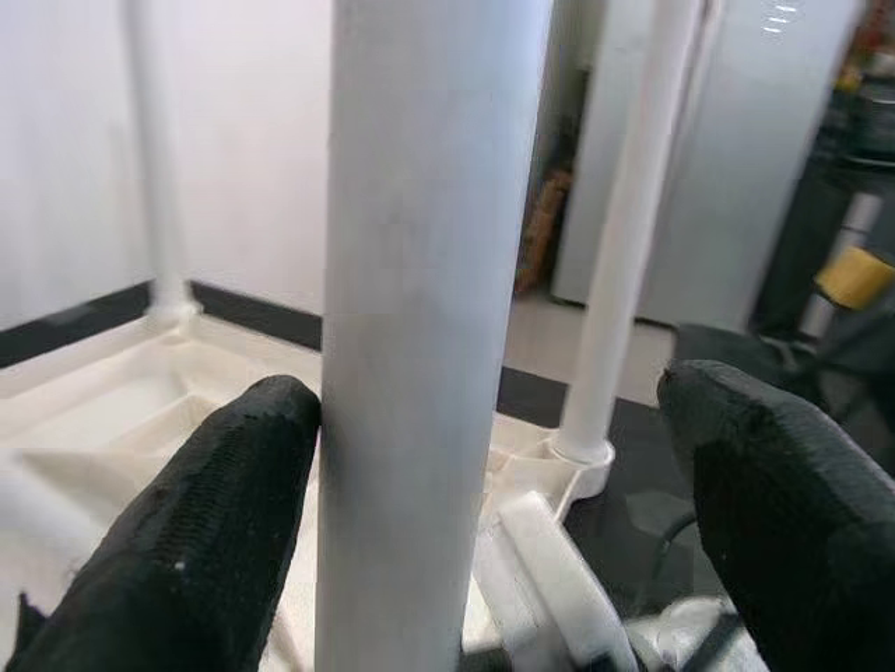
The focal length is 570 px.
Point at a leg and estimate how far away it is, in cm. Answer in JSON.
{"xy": [418, 321], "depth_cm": 7.9}
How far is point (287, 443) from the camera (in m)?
0.081
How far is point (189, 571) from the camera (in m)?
0.056
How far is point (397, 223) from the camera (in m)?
0.076
